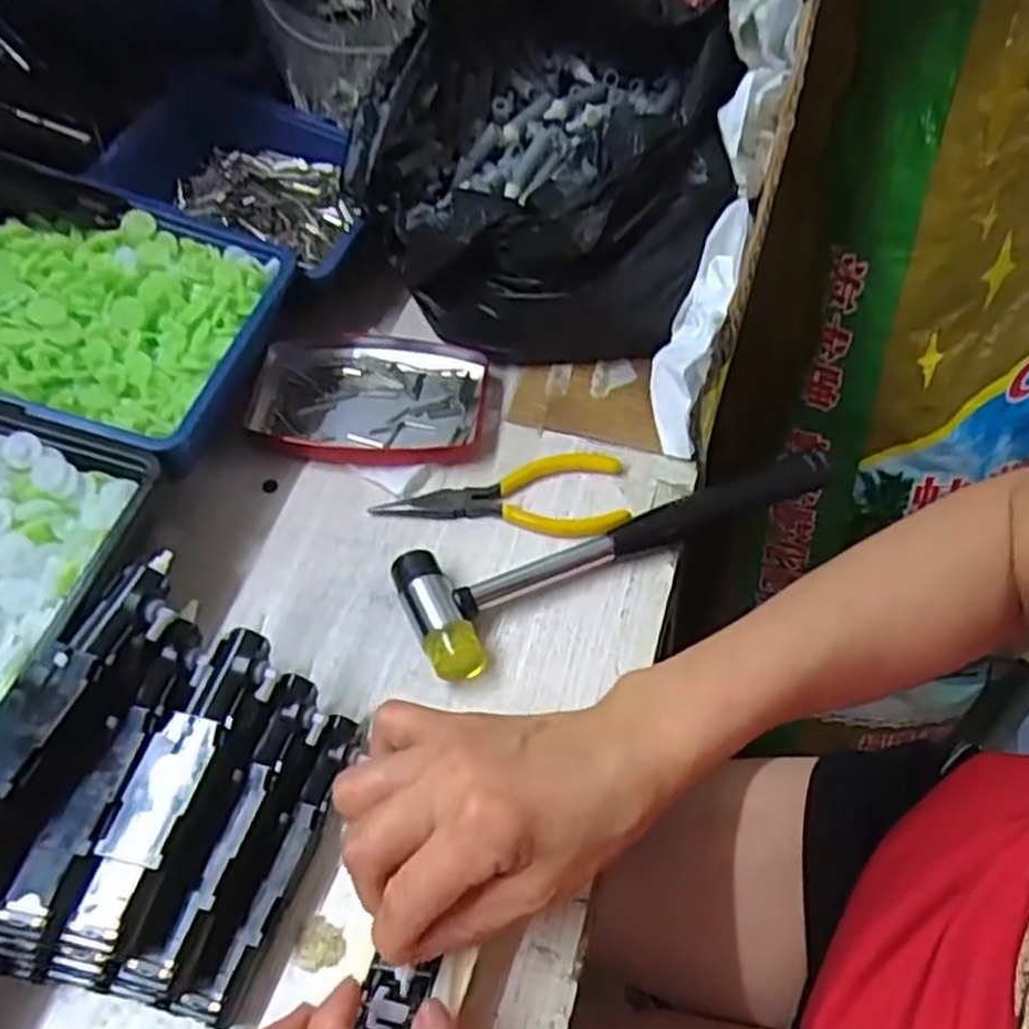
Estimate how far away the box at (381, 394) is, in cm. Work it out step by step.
Edges: (254, 388), (485, 416)
Actual size across the line of sight ≈ 12.7 cm
Apparent size = √((485 − 254)² + (416 − 388)²) = 233 px
Focal length ≈ 810 px
Distance = focal length × actual size ÷ apparent size = 810 × 12.7 ÷ 233 = 44.2 cm
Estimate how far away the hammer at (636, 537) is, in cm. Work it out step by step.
Edges: (395, 588), (827, 480)
Actual size across the line of sight ≈ 21.8 cm
Apparent size = √((827 − 395)² + (588 − 480)²) = 445 px
Distance = focal length × actual size ÷ apparent size = 810 × 21.8 ÷ 445 = 39.7 cm
